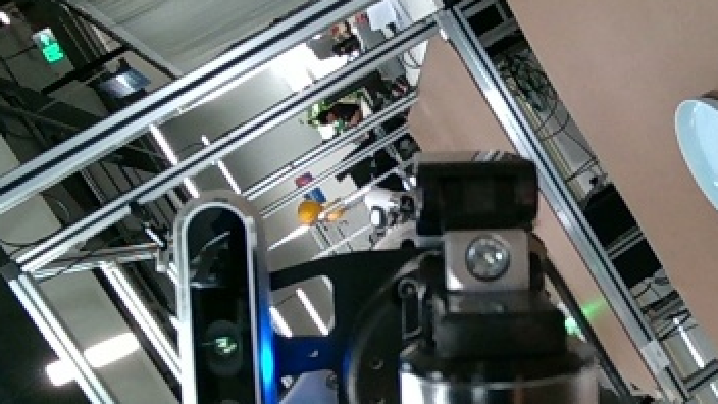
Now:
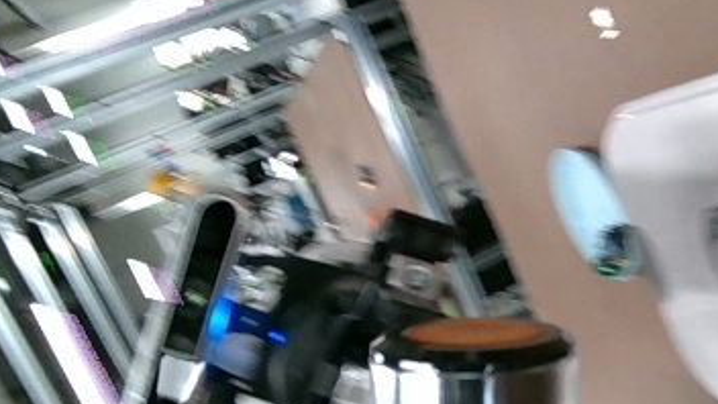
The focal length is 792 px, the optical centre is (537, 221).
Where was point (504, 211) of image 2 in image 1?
[634, 189]
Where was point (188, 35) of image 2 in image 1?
[288, 51]
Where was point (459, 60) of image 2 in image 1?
[562, 28]
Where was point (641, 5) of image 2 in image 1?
out of view
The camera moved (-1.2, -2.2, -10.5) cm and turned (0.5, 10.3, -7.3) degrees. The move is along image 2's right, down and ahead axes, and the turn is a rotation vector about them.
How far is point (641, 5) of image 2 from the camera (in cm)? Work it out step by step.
In image 1: out of view, so can't triangulate
Depth by eye ≈ 73.8 cm
